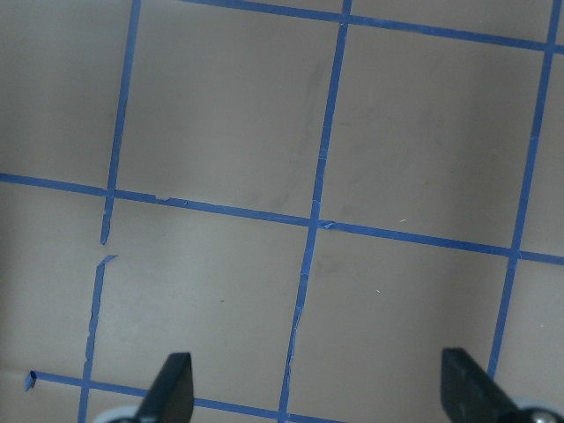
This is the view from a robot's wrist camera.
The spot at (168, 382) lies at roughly 12.3 cm from the camera.
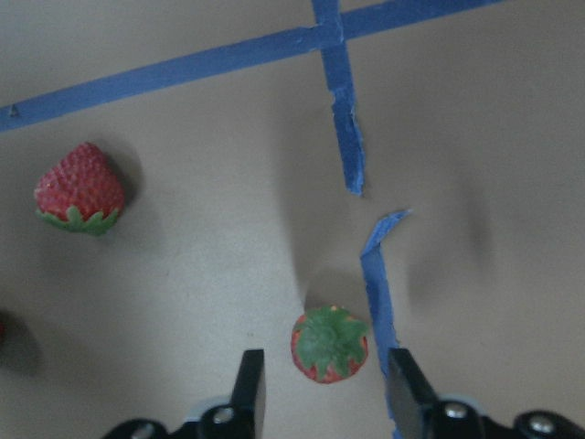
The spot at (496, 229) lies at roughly 17.1 cm from the camera.
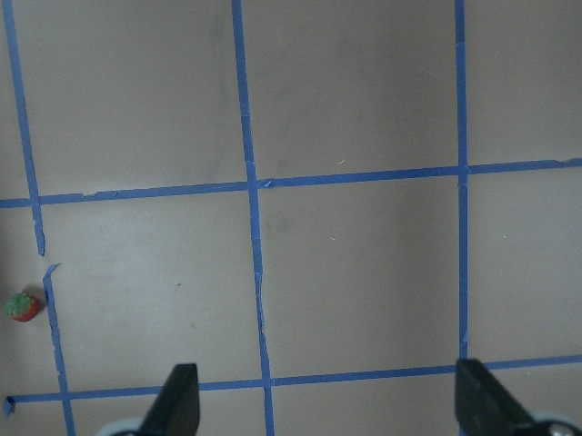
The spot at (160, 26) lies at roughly 44.5 cm from the camera.
